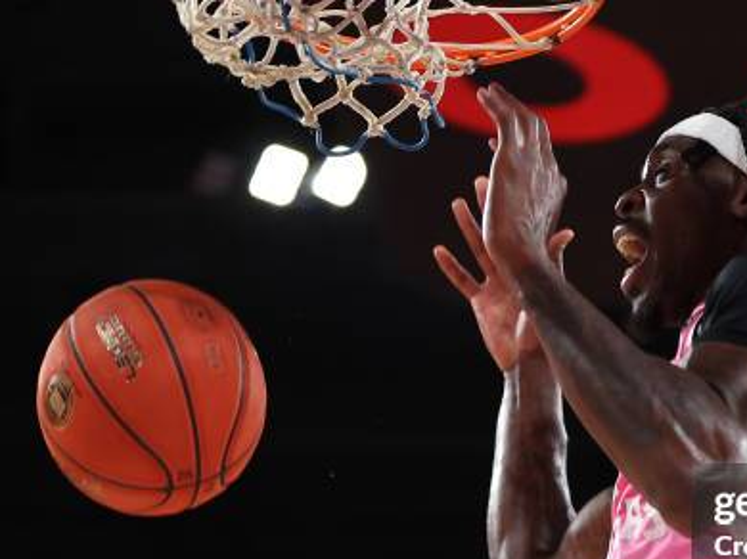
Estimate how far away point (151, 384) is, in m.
3.535
